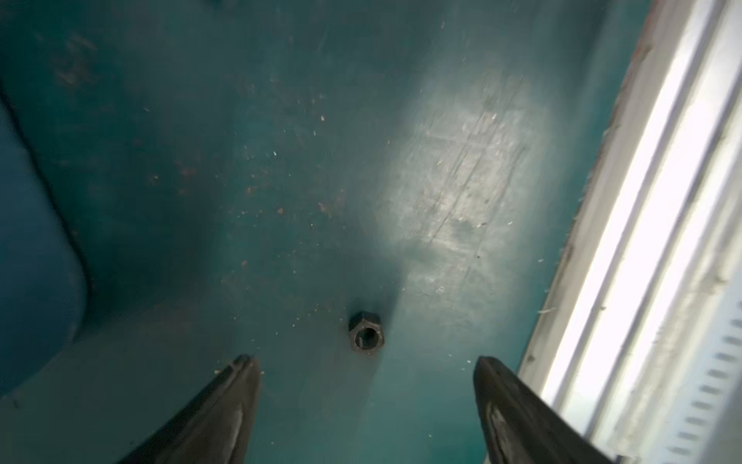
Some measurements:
how much further forward from the fingertips to the black hexagonal nut seen at (x=364, y=326)
Use a full sentence.
Along where the gripper points, the separation between its tips and the black hexagonal nut seen at (x=364, y=326) is 3.6 centimeters.
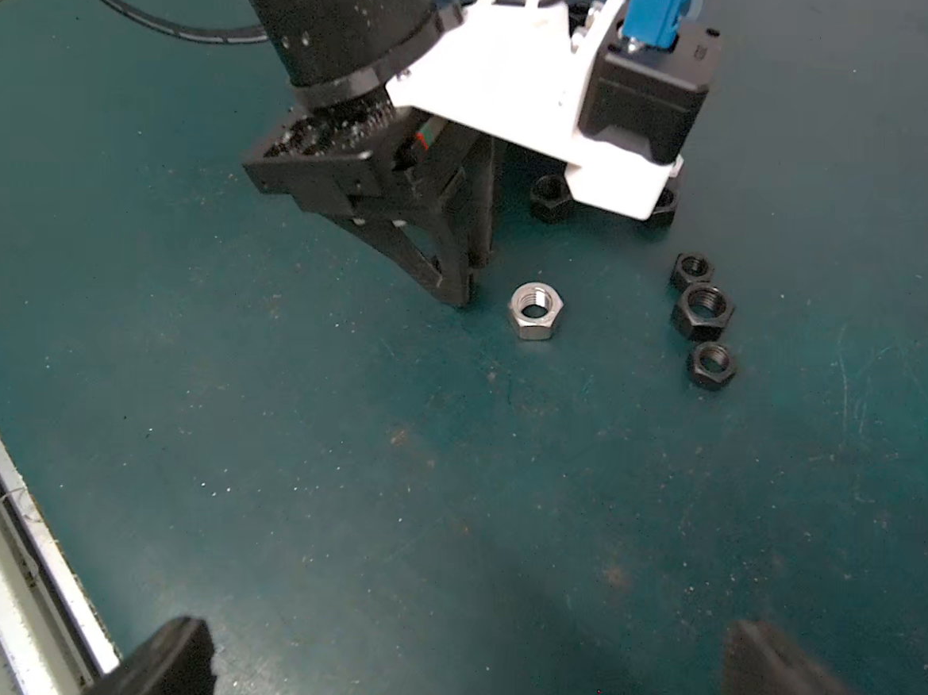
how much further forward from the fingertips to the silver nut seen at (x=533, y=301)
Use a full sentence.
Along where the gripper points, the separation between its tips and the silver nut seen at (x=533, y=301) is 18.9 centimeters.
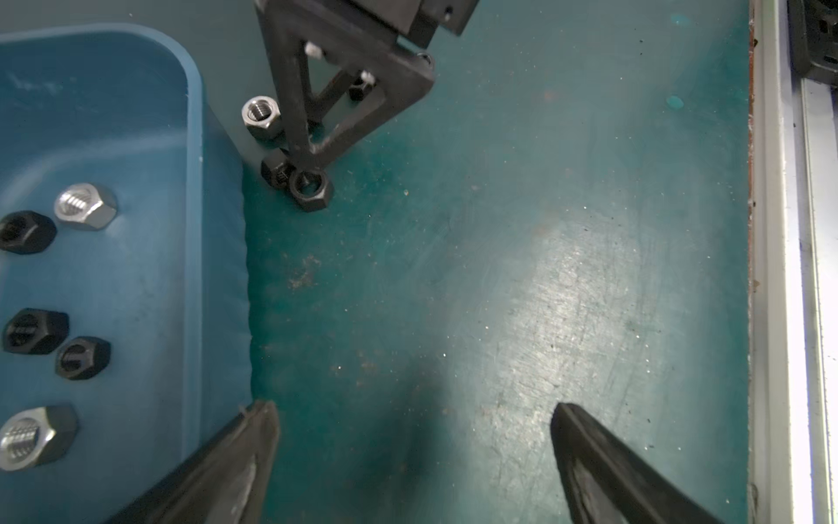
how much further forward from the fingertips to the shallow blue plastic storage box seen at (x=106, y=115)
Use a full sentence.
Along where the gripper points, the separation between its tips and the shallow blue plastic storage box seen at (x=106, y=115) is 12.7 centimeters.
